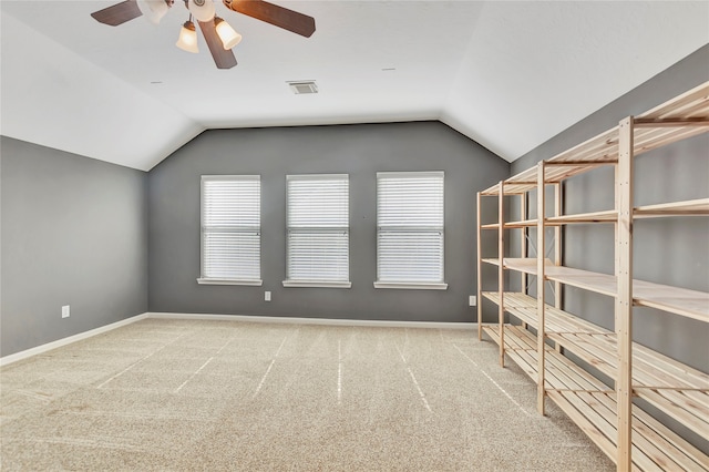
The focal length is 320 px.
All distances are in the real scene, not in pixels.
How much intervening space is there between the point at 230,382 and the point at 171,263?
2704mm

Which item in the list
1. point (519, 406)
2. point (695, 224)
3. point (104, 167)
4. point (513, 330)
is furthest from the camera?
point (104, 167)

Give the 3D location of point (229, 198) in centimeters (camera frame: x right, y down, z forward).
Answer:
(-179, -53, 457)

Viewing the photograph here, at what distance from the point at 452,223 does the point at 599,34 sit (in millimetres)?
2546

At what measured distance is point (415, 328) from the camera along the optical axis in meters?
4.16

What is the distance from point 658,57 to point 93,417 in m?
4.10

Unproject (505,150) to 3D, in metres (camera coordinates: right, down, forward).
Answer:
(1.82, -1.03, 3.84)

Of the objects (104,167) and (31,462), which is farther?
(104,167)

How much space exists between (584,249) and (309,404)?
2.48 meters

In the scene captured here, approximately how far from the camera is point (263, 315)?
14.7 ft

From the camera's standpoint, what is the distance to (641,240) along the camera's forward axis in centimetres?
194

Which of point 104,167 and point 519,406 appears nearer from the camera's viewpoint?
point 519,406

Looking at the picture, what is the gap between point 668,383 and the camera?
1439 mm

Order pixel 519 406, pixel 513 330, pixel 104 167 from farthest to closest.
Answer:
pixel 104 167 > pixel 513 330 > pixel 519 406

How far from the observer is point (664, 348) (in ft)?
5.95

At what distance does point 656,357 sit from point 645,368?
0.69ft

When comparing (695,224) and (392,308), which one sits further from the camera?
(392,308)

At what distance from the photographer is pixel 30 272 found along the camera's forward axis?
128 inches

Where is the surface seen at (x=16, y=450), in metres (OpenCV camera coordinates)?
(-1.95, 1.24, 1.84)

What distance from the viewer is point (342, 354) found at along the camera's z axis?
3324 millimetres

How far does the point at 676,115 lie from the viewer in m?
1.32

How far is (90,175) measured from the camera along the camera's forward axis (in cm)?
389

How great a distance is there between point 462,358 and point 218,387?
226 centimetres
